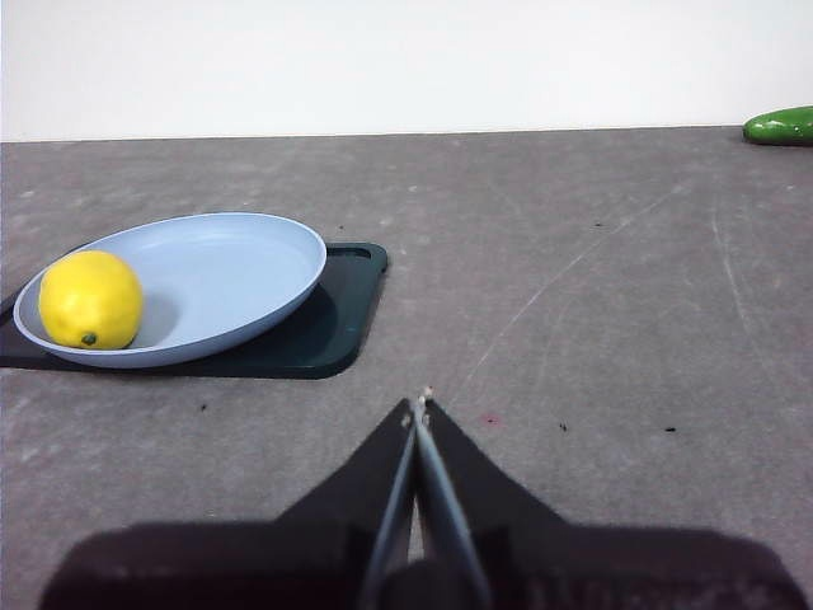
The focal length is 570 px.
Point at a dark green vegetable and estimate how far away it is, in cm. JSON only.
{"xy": [783, 127], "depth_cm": 63.1}
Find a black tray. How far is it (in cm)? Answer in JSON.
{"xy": [318, 342], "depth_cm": 36.0}
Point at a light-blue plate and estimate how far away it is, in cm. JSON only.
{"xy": [224, 276], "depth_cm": 43.3}
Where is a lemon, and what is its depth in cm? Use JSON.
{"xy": [92, 299], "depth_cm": 32.4}
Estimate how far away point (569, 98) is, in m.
0.725
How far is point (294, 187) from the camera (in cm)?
61.7
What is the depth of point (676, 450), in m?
0.281
